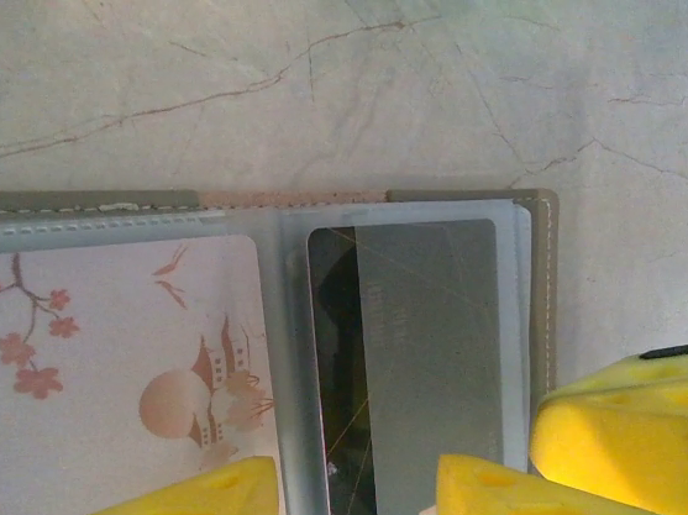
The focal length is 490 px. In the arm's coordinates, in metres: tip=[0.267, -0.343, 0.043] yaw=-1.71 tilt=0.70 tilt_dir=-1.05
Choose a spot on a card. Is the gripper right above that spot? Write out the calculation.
Card: pixel (434, 371)
Going straight down, the gripper lands at: (322, 460)
Error right in the image ~ 0.032 m
Error up in the image ~ 0.016 m
Image right, in the arm's axes = (cos(yaw), sin(yaw)) = (cos(-1.71), sin(-1.71)) = (-0.139, -0.990)
Image up, in the arm's axes = (-sin(yaw), cos(yaw)) = (0.990, -0.139)
Move = error right * image right + error up * image up = 0.032 * (-0.139, -0.990) + 0.016 * (0.990, -0.139) = (0.011, -0.034) m
Goal = tip + move = (0.267, -0.343) + (0.011, -0.034) = (0.278, -0.377) m
Length of the move = sqrt(0.011**2 + (-0.034)**2) = 0.036 m
Lined up (within 0.02 m)? 0.036 >= 0.02, so no
